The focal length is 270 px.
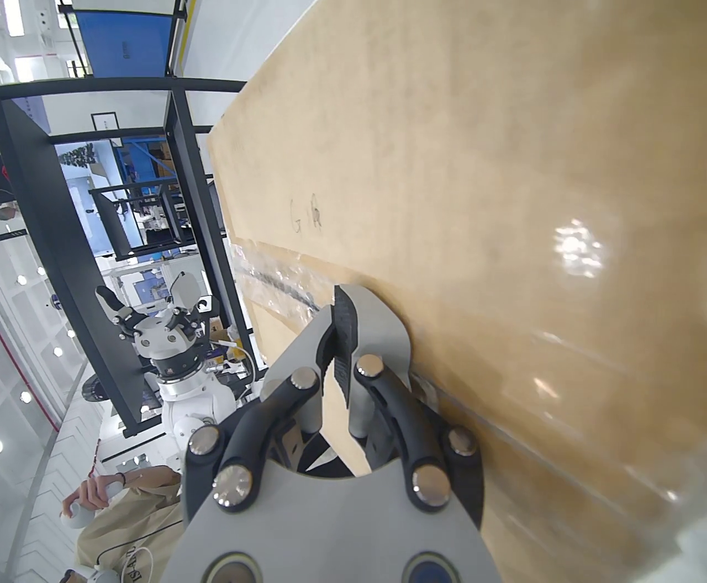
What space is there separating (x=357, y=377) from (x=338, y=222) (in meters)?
0.070

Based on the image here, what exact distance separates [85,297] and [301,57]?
2.577 feet

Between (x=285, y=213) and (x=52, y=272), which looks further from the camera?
(x=52, y=272)

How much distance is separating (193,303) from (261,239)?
235mm

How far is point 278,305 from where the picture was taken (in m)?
0.221

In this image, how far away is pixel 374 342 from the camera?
90 millimetres

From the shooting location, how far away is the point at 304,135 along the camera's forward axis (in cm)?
11.9

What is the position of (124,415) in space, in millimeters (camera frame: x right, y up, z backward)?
(-546, -308, -630)

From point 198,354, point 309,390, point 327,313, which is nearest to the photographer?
point 309,390

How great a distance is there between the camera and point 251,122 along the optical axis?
154mm

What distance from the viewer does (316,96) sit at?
4.09 inches

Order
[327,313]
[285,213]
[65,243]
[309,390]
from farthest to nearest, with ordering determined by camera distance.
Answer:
[65,243] → [285,213] → [327,313] → [309,390]

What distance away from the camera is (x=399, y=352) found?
0.304ft

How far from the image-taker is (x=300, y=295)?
0.182 metres

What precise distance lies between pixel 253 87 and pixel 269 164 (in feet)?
0.132

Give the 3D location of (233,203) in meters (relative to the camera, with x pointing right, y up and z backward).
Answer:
(-0.101, 0.075, -0.231)

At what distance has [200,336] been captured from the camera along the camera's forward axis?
0.421m

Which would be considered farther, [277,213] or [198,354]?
[198,354]

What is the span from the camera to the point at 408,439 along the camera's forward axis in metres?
0.068

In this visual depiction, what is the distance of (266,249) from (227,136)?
0.290 ft

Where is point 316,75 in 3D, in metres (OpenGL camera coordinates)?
(-0.012, 0.083, -0.099)

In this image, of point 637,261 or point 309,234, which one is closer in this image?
point 637,261

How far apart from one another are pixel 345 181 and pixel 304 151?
3.2cm
